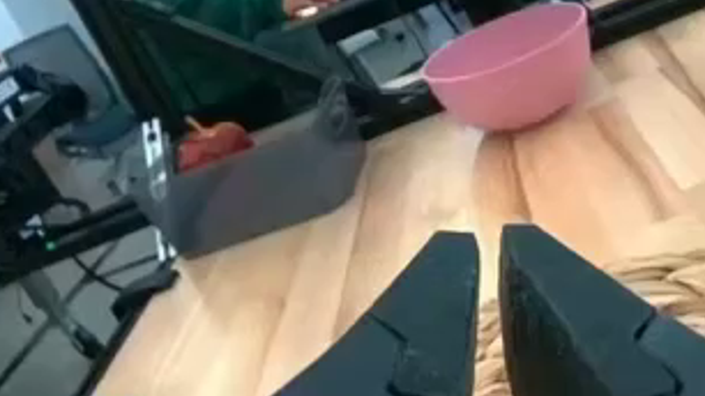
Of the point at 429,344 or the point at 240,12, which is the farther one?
the point at 240,12

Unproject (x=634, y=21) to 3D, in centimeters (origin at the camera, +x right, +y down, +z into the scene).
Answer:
(28.7, -17.8, 72.0)

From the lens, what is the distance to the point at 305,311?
0.529m

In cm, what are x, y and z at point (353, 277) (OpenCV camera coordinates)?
(0.2, 5.5, 54.3)

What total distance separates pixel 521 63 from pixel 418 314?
0.529 metres

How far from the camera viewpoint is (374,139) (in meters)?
0.788

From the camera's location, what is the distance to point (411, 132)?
75.6 centimetres

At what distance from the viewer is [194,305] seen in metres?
0.623

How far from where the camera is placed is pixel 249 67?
773mm

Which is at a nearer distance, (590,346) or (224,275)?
(590,346)

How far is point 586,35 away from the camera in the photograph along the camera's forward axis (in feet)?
1.980

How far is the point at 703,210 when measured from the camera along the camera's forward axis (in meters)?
0.417

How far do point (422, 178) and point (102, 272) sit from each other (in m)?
0.355

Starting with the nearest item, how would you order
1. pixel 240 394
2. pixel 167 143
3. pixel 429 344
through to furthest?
1. pixel 429 344
2. pixel 240 394
3. pixel 167 143

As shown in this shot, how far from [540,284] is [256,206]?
606mm

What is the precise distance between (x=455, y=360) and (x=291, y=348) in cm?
43.8

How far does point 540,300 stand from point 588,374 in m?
0.012

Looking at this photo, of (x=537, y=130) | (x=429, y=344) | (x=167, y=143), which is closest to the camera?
(x=429, y=344)

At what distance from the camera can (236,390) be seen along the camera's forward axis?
48.5cm

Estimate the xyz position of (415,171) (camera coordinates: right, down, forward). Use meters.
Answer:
(0.058, -0.025, 0.665)

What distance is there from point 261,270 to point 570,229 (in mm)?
264

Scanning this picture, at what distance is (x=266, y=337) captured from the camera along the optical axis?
0.524 m

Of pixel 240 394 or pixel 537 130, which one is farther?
pixel 537 130
